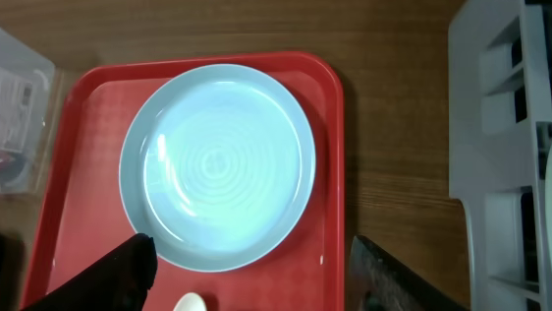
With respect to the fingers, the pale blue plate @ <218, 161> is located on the left.
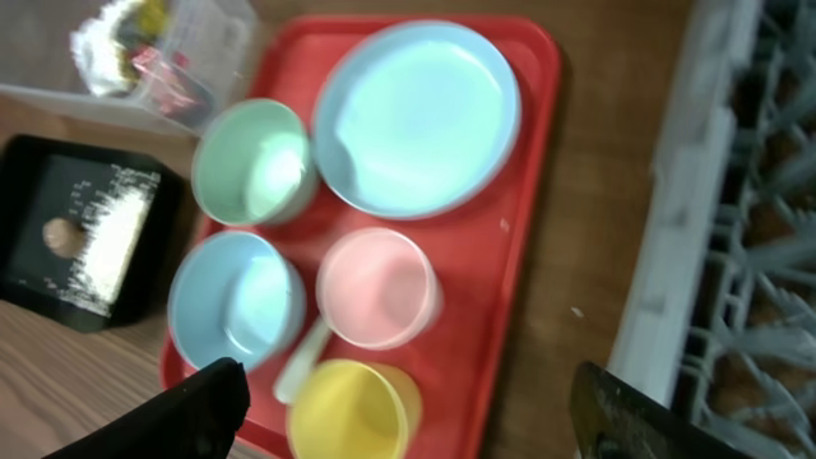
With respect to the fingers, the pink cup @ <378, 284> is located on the left.
